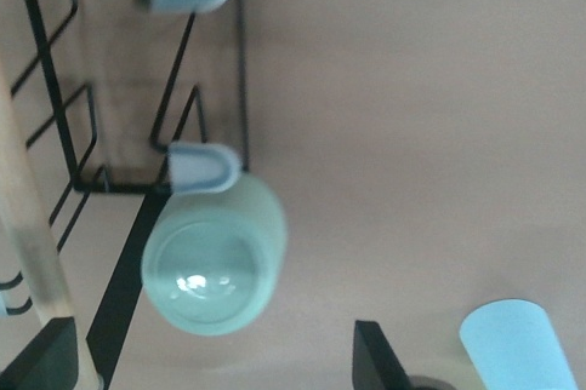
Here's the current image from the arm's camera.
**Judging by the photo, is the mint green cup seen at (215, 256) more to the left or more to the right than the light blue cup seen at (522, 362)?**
Left.

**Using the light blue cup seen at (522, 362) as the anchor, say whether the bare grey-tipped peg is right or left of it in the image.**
Left.

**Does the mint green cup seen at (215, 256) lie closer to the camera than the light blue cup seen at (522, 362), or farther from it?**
Closer.

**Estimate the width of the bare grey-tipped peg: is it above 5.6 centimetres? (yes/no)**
No.

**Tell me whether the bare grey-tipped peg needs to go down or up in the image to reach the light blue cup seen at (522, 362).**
Down.

